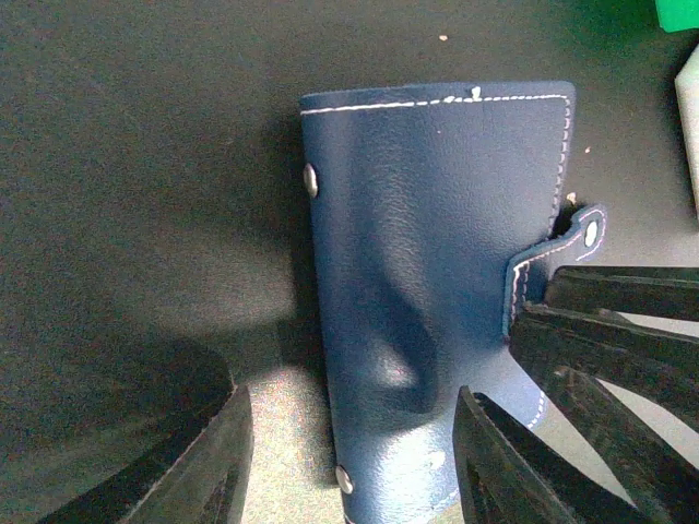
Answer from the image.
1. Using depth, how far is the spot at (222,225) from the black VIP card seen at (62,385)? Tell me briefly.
This photo doesn't show any black VIP card.
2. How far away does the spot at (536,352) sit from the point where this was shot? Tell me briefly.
It's roughly 4.2 inches from the lens.
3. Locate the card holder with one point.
(437,284)
